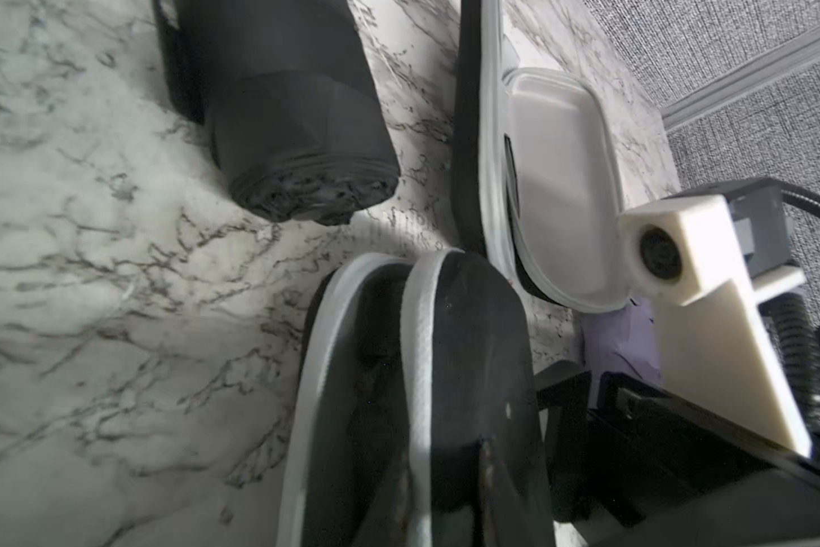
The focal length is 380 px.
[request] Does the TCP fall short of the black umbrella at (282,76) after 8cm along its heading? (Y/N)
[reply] N
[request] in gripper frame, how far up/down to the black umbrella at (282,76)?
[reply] up by 8.0cm
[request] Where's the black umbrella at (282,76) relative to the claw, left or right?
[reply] left
